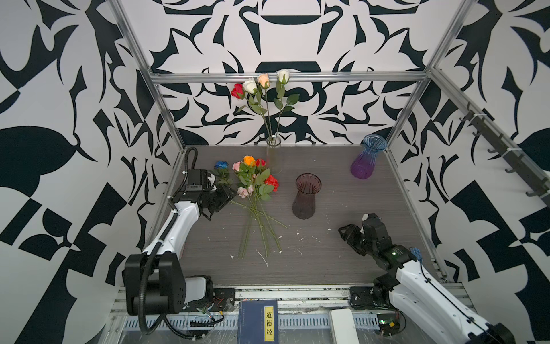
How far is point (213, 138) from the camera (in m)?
1.252
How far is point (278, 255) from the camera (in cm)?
85.9
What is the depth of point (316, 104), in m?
1.085
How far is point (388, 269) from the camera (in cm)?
60.0
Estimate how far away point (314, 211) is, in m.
0.963
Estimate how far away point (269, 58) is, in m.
0.916
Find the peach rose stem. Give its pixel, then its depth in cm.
(263, 79), 88.8 cm
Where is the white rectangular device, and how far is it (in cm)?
(343, 325), 66.4 cm
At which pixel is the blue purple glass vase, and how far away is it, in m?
(373, 144), 1.011 m
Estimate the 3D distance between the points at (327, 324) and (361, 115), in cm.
94.4
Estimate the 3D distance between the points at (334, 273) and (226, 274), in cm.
40.7
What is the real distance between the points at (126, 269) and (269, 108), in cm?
74.4
